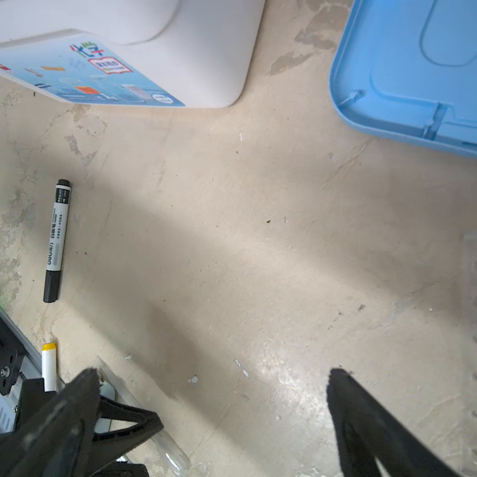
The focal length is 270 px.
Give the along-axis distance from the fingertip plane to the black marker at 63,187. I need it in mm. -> To be level with the black marker at 63,187, the gripper must still advance 262 millimeters.
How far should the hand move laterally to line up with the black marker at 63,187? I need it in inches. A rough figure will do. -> Centering the tool tip on the black marker at 63,187 calls for a sideways translation of 7 inches left.
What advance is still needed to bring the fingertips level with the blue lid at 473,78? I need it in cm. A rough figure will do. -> In the gripper's forward direction, the gap from the tips to the blue lid at 473,78 measures 11 centimeters.
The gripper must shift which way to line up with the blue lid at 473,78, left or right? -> To center on the blue lid at 473,78, the arm must translate right.
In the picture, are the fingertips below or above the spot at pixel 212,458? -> The fingertips appear above the spot at pixel 212,458 in the picture.
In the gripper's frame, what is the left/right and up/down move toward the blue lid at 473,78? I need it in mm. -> To center the blue lid at 473,78 on the tool axis, the gripper moves 153 millimeters right and 93 millimeters up.
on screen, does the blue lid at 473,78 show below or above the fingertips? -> The blue lid at 473,78 appears above the fingertips in the picture.
